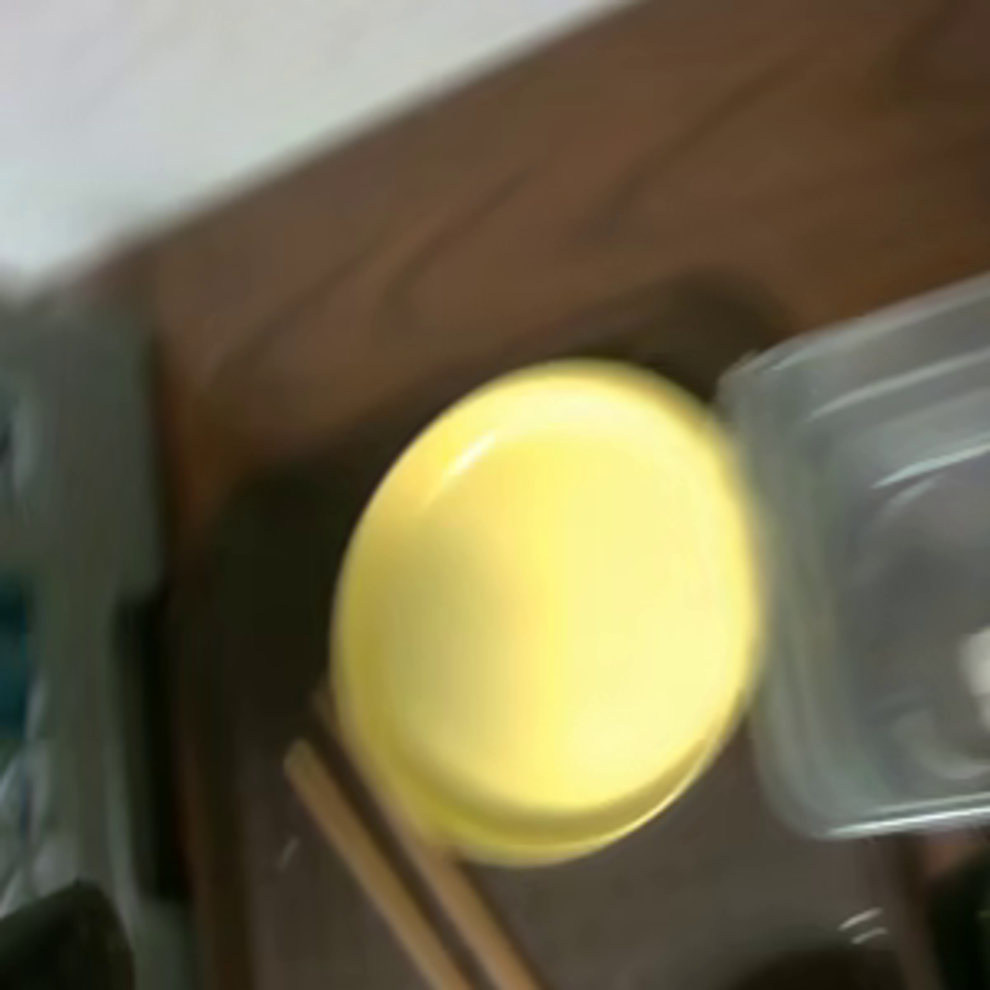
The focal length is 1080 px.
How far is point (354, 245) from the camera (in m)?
0.506
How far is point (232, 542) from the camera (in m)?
0.506
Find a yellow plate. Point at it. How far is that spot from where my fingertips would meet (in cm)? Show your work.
Where the fingertips would meet: pixel (641, 982), depth: about 9.5 cm
Yellow plate: pixel (546, 631), depth: about 42.3 cm
Forward = object depth - fingertip depth = 42.3 - 9.5 = 32.8 cm
Right of the fingertips: about -3.8 cm
Down from the fingertips: about -1.8 cm
Straight-line distance = sqrt(forward^2 + right^2 + down^2) = sqrt(32.8^2 + (-3.8)^2 + (-1.8)^2) = 33.1 cm
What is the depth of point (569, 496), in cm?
42.8
